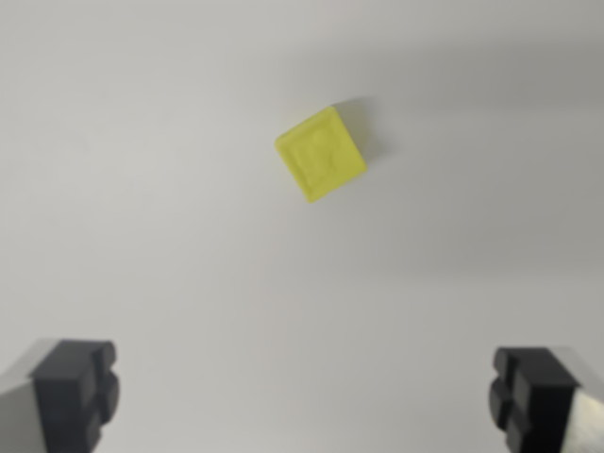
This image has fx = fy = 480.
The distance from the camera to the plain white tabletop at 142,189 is 0.425 m.
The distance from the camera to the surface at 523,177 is 0.418 m.
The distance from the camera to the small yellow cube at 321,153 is 0.364 m.
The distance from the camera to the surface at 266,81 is 0.399 m.
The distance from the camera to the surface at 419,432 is 0.489 m.
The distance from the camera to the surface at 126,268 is 0.445 m.
